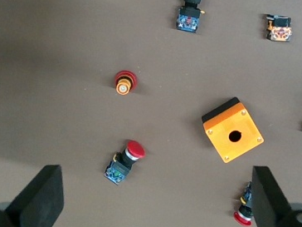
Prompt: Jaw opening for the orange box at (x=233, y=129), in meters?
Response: It's about 0.079 m across.

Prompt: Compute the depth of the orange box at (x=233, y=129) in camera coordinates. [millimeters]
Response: About 538 mm from the camera.

